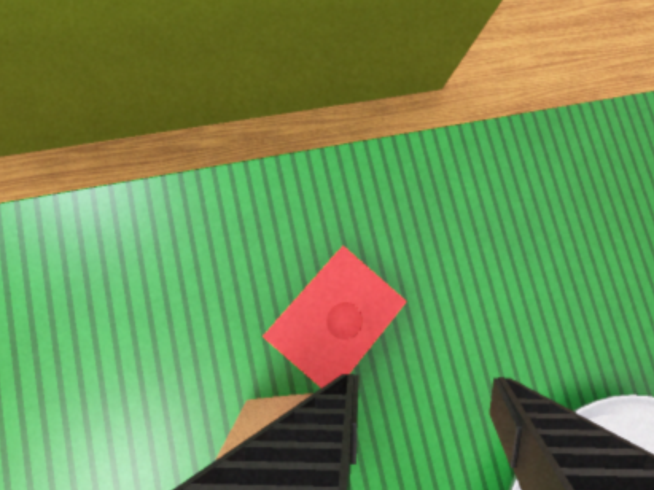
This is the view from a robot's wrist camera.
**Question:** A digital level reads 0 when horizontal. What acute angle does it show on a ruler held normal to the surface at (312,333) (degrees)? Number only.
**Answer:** 90

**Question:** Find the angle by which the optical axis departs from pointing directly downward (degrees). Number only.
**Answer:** 9

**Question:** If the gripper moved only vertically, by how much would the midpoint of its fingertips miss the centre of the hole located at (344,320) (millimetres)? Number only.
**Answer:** 11

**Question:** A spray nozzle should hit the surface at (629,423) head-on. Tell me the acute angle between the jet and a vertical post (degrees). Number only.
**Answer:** 1

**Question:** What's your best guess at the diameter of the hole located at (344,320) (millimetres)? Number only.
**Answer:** 32

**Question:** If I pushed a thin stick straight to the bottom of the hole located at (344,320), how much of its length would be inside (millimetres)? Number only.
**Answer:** 6

